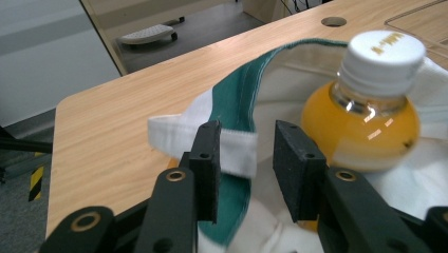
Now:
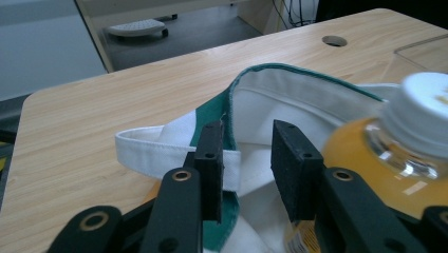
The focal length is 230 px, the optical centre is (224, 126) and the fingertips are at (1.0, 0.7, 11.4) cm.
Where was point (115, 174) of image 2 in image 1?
[138, 159]
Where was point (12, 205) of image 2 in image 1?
[57, 189]
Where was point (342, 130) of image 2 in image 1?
[314, 96]
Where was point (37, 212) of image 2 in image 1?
[77, 193]
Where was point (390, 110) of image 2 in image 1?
[344, 66]
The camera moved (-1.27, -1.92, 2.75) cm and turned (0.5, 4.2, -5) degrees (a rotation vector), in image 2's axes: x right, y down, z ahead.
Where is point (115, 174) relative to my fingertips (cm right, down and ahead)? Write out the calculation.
In image 1: (138, 159)
Lens distortion: small
Without the rotation = (138, 159) rotated by (-0.5, -4.2, 5) degrees = (115, 153)
Disparity in y = 153 - 174 = -21 px
Pixels from centre = 153 - 126 = 27 px
Depth = (focal length * move down - pixels from centre * move ahead) / disparity = (230 * (-1.92) - 27 * 2.75) / (-21) = (-441.6 - 74.25) / (-21) = -515.85 / (-21) = 24.6 cm
Right of the camera = (x - centre x) * depth / focal length = (115 - 224) * 24.6 / 230 = -11.7 cm
Down from the camera = (y - centre y) * depth / focal length = (174 - 126) * 24.6 / 230 = 5.1 cm
From the fingertips = (right, down, depth) - fingertips = (-11.7, 5.1, 24.6) - (1.0, 0.7, 11.4) = (-12.7, 4.4, 13.2) cm
Between the fingers? no
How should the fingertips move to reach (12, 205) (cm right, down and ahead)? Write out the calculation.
In image 1: (57, 189)
Lens distortion: small
Without the rotation = (57, 189) rotated by (-0.5, -4.2, 5) degrees = (24, 179)
Disparity in y = 179 - 205 = -26 px
Pixels from centre = 179 - 126 = 53 px
Depth = (focal length * move down - pixels from centre * move ahead) / disparity = (230 * (-1.92) - 53 * 2.75) / (-26) = (-441.6 - 145.75) / (-26) = -587.35 / (-26) = 22.6 cm
Right of the camera: about -21.1 cm
Down from the camera: about 7.8 cm
From the fingertips = (right, down, depth) - fingertips = (-21.1, 7.8, 22.6) - (1.0, 0.7, 11.4) = (-22.1, 7.1, 11.2) cm
Between the fingers? no
